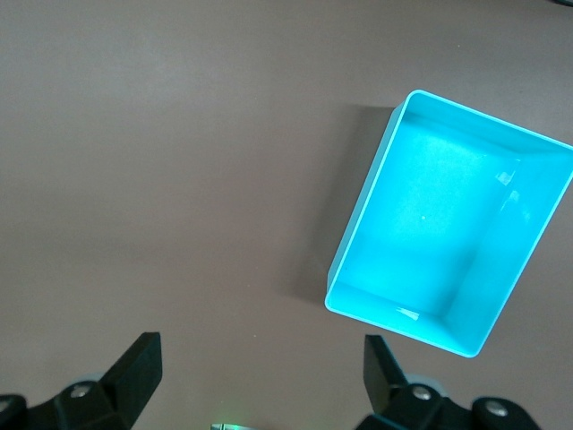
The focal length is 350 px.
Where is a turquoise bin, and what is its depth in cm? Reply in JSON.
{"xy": [464, 187], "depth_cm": 55.6}
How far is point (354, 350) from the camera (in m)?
0.62
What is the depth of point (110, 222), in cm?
59.4
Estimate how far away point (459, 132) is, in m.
0.54
